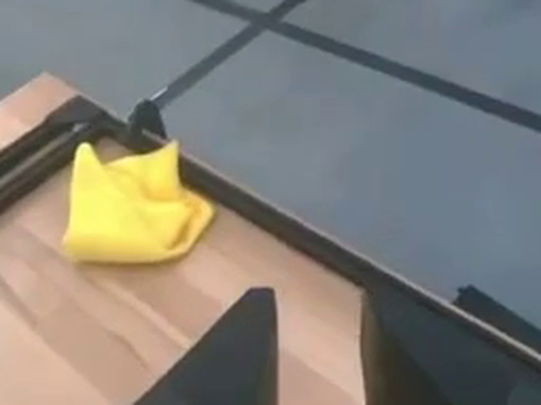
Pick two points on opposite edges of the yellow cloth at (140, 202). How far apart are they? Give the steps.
Physical span ≈ 15.3 cm
Opposite edges: (71, 202), (208, 202)
Apparent span = 208 − 71 = 137 px
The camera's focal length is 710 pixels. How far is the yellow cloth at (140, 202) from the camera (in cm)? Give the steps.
Depth = focal length × physical span ÷ apparent span = 710 × 15.3 ÷ 137 = 79.3 cm
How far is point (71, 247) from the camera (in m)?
0.750
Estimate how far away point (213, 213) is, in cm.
78.5
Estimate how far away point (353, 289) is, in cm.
70.2
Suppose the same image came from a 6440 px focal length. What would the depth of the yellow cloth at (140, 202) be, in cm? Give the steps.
Depth = focal length × physical span ÷ apparent span = 6440 × 15.3 ÷ 137 = 719.2 cm
